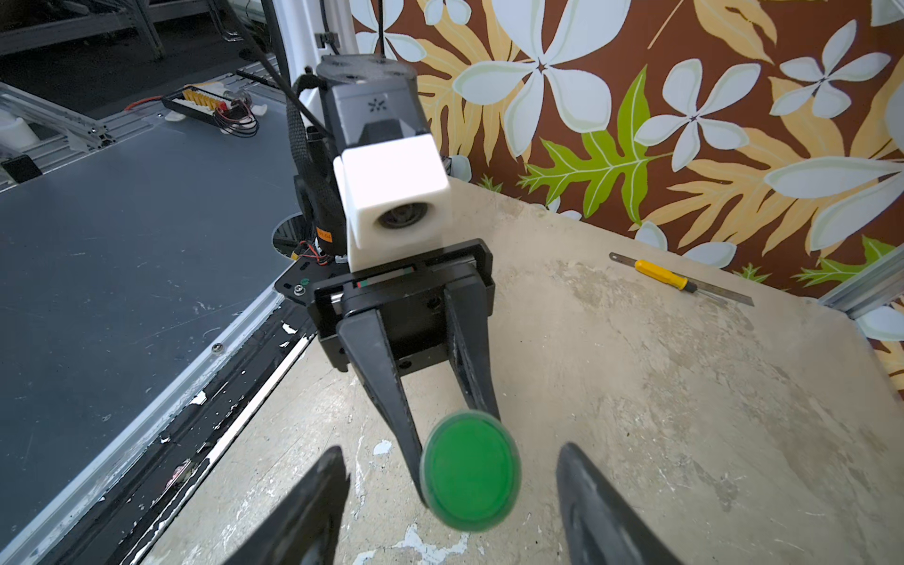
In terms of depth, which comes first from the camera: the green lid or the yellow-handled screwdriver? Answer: Closer: the green lid
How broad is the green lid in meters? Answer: About 0.032 m.
